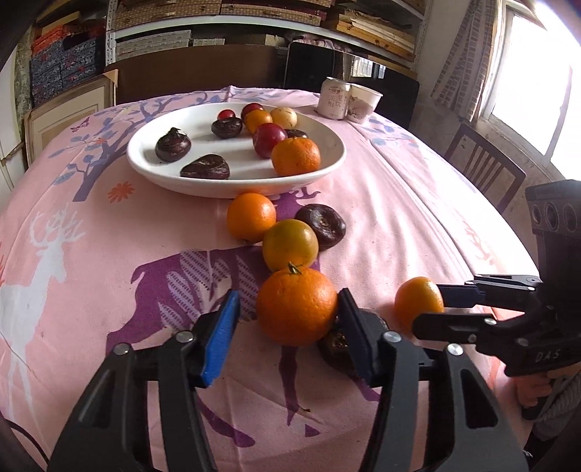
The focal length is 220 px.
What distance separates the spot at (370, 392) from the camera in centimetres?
10.5

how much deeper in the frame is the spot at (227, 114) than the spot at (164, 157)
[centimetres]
7.6

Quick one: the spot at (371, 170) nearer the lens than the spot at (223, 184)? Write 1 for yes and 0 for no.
0

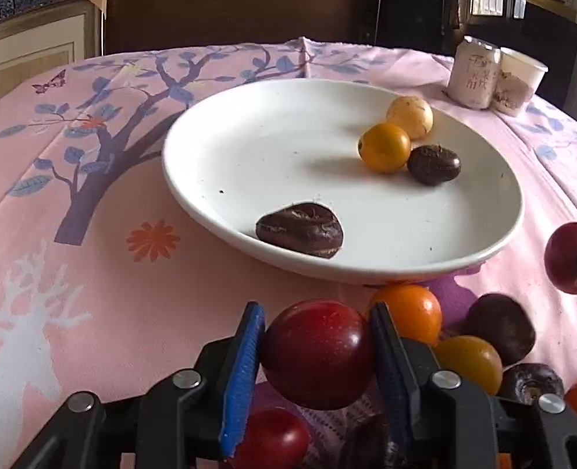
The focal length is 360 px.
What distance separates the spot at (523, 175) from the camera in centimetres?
29.6

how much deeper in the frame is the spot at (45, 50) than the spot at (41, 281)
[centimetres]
64.4

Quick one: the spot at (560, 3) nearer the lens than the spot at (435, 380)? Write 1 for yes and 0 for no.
0

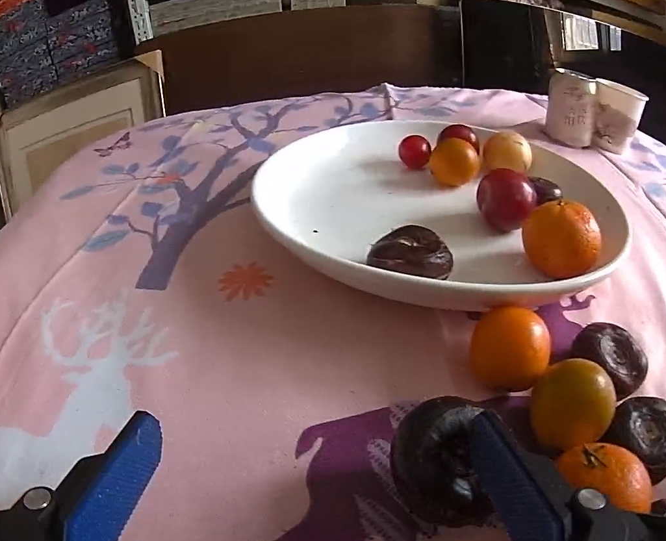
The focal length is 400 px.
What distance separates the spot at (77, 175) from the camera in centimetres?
41.2

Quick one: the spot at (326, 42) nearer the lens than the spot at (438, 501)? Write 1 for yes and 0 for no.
0

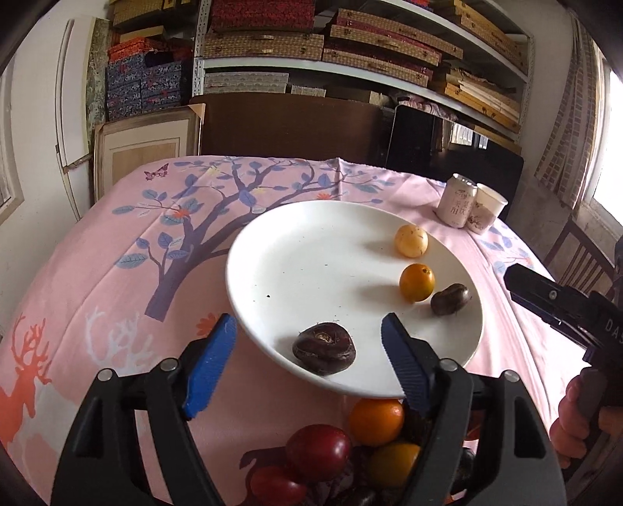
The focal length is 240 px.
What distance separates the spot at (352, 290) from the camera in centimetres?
23.2

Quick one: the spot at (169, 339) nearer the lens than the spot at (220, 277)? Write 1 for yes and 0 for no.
1

